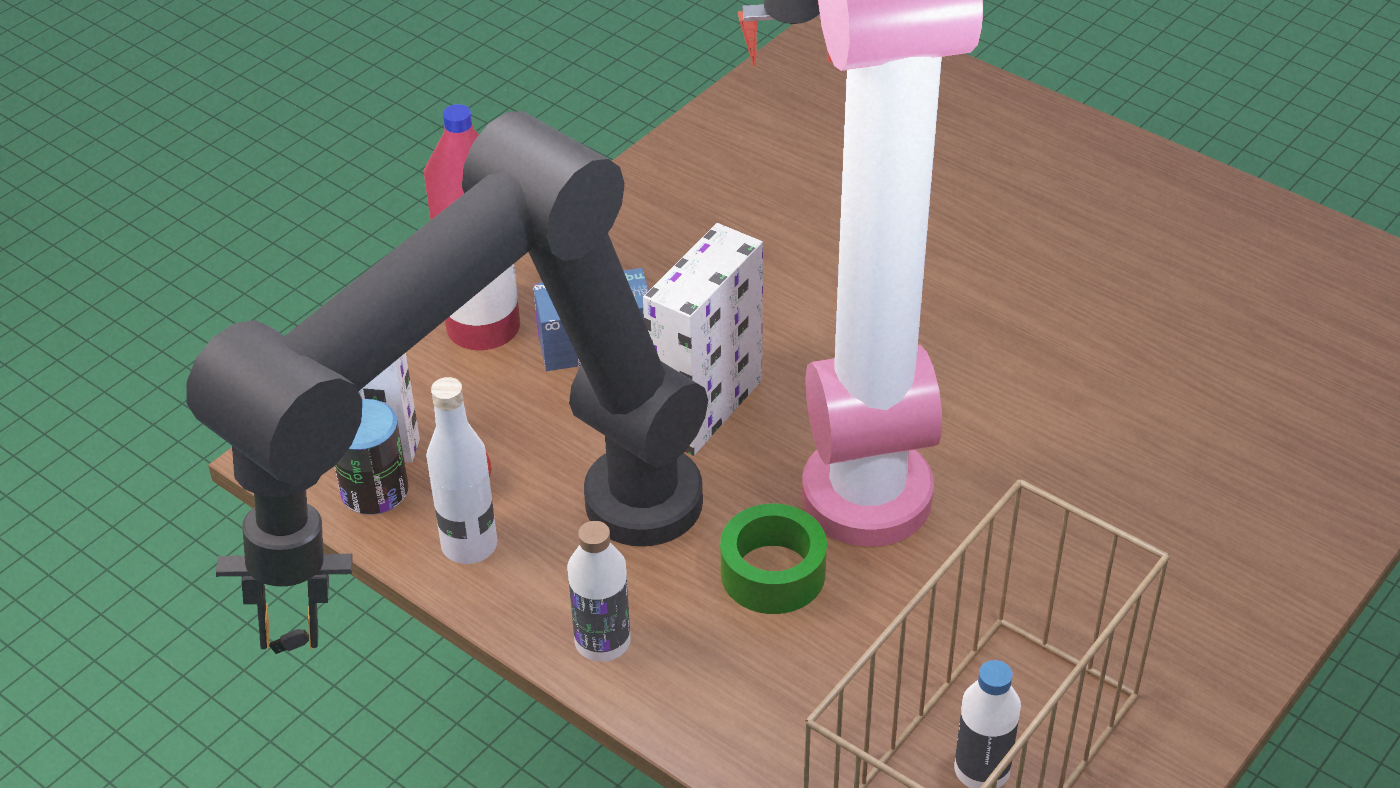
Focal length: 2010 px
Q1. please estimate depth for point <401, 785>
Answer in cm. Digits only.
A1. 265

Q2. please estimate depth for the bottle near <459, 479>
Answer in cm. Digits only.
A2. 203

Q3. please estimate depth for the can near <373, 463>
Answer in cm. Digits only.
A3. 211

Q4. please estimate depth for point <266, 504>
Answer in cm. Digits only.
A4. 167

